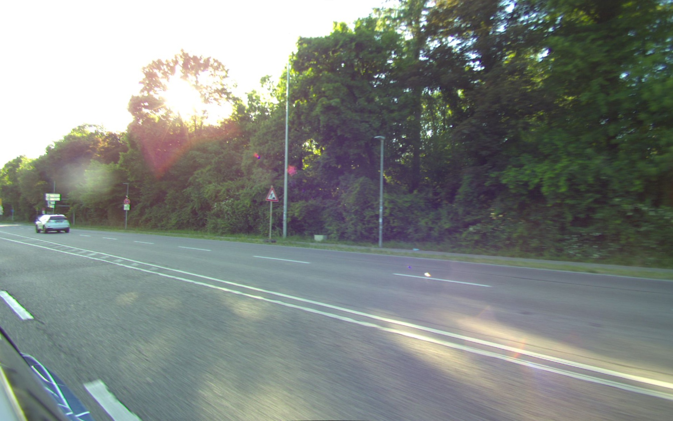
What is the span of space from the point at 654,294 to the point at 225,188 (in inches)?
1067

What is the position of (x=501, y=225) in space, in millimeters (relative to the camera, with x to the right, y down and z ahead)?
(7020, 659, 14462)

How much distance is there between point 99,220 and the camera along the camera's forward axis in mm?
52997

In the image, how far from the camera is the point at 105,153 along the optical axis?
5237 centimetres

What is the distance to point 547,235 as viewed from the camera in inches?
520

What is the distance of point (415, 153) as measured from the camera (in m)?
27.8

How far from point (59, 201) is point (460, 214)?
6572cm

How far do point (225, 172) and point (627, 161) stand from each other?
28.3m

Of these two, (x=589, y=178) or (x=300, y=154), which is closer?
(x=589, y=178)

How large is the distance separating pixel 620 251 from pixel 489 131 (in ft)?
20.3

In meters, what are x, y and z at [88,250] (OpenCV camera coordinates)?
(-11.39, 1.87, 16.39)

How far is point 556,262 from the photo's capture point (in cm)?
1180

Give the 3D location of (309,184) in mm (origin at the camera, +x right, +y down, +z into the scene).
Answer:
(-1613, -1819, 25769)

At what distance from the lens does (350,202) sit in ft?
63.4

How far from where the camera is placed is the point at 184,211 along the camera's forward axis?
33314 millimetres

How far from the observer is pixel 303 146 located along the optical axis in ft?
104

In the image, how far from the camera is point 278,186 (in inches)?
1008

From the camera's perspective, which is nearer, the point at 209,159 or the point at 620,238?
the point at 620,238

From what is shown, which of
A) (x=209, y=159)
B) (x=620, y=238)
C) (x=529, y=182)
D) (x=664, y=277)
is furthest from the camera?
(x=209, y=159)

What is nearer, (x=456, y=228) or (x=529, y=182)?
(x=529, y=182)

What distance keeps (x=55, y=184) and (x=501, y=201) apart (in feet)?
263

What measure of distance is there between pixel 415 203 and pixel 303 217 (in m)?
7.38

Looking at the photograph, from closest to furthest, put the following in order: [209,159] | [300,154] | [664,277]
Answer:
[664,277] < [300,154] < [209,159]
